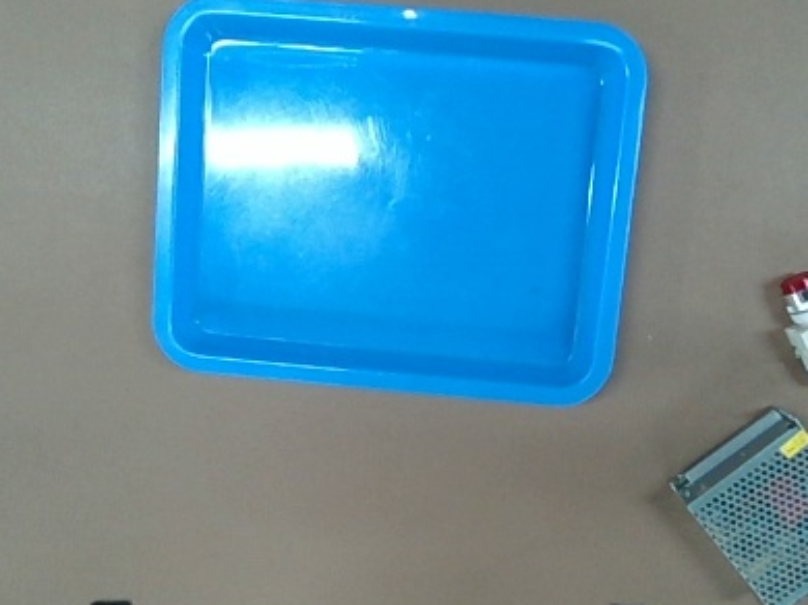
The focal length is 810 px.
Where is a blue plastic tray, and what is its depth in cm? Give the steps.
Pixel: (398, 187)
Edge pixels: (157, 180), (630, 217)
Size in the image = sqrt((630 - 157)^2 + (217 - 180)^2) = 474 px
Physical size: about 33.5 cm
Distance = focal length * physical size / size in the image = 810 * 33.5 / 474 = 57.2 cm
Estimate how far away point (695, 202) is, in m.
0.582
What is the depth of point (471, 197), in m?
0.587
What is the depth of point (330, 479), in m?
0.623
